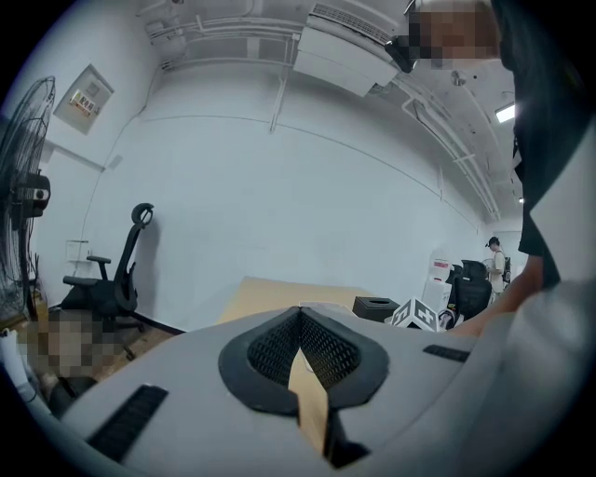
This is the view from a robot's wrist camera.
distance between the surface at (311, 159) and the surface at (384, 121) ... 1345 millimetres
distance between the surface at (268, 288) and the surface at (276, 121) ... 1439 millimetres
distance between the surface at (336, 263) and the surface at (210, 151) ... 1492 millimetres
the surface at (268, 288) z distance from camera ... 853 millimetres
